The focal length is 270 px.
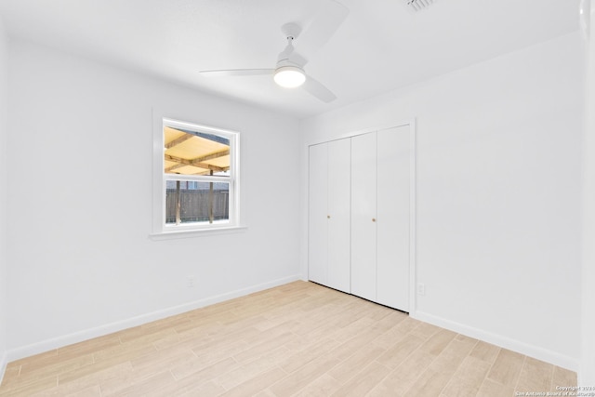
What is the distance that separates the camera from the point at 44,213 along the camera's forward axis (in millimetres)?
2186

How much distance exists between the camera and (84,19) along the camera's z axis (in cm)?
186

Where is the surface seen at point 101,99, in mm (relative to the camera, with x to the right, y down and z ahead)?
(-1788, -900, 2447)

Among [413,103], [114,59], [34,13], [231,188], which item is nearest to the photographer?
[34,13]

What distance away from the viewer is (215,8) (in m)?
1.73

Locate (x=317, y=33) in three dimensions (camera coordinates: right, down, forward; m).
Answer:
(0.11, -0.94, 1.54)

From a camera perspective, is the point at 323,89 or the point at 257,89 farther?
the point at 257,89

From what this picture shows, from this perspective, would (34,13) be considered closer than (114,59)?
Yes

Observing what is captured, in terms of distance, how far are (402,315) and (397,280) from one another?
36cm

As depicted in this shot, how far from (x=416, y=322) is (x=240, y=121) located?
3.08 meters

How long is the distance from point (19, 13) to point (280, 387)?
10.0ft

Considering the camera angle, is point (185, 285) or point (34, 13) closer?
point (34, 13)

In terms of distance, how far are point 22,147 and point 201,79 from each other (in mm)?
1571

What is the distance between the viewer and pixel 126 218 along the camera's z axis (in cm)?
259

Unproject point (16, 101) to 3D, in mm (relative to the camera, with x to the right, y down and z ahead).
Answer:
(-2186, -752, 2082)

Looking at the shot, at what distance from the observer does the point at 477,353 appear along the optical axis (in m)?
2.16

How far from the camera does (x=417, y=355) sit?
7.06 feet

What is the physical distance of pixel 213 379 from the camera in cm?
187

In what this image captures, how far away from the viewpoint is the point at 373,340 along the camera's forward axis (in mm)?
2373

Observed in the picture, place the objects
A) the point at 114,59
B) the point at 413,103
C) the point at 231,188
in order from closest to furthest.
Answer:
the point at 114,59 < the point at 413,103 < the point at 231,188

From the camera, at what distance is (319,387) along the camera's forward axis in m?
1.79

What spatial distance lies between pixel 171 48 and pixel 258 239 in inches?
93.2

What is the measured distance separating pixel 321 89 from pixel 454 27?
3.39 feet
